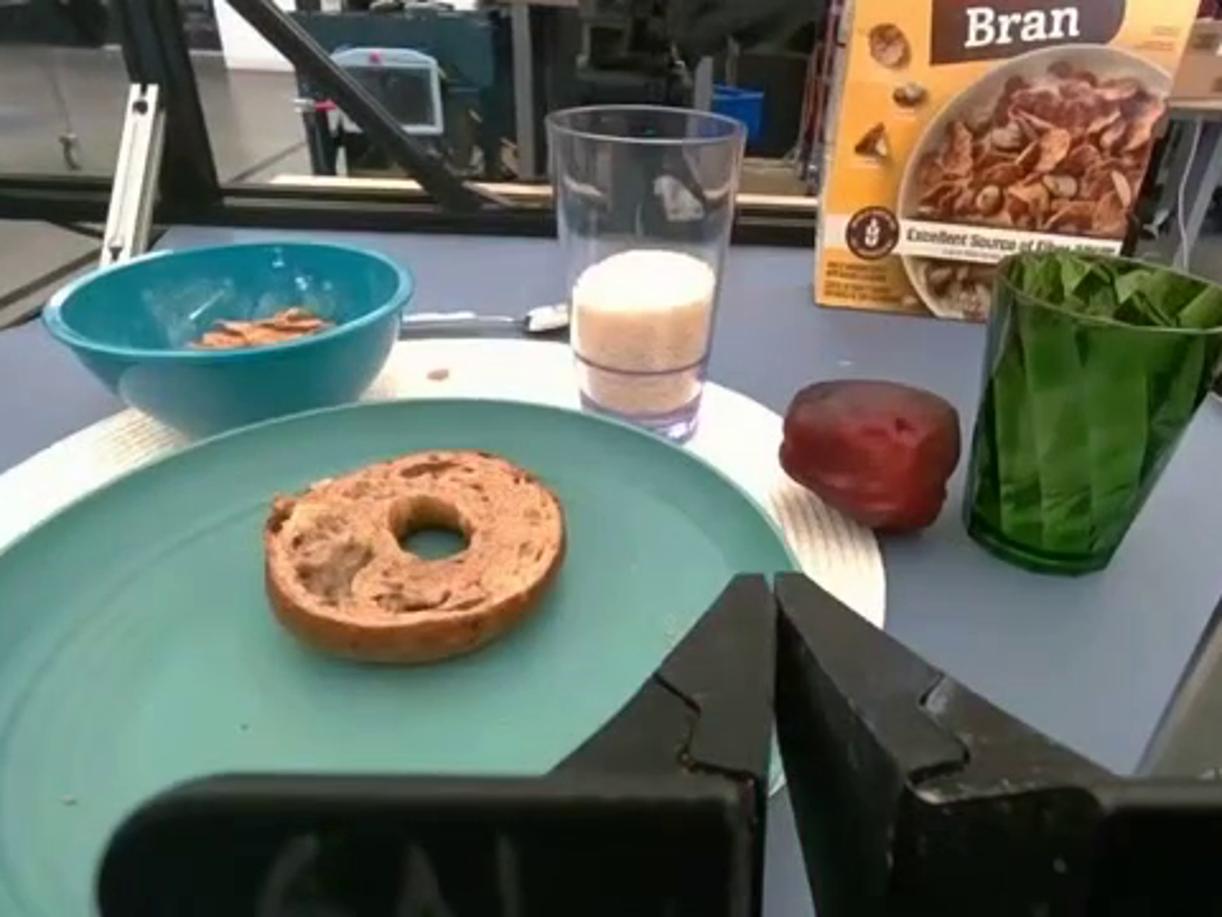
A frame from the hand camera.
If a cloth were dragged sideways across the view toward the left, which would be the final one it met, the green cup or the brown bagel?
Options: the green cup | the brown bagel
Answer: the brown bagel
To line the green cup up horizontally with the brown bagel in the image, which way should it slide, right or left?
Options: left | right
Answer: left
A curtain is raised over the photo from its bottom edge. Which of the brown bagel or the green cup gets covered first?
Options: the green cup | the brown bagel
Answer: the brown bagel
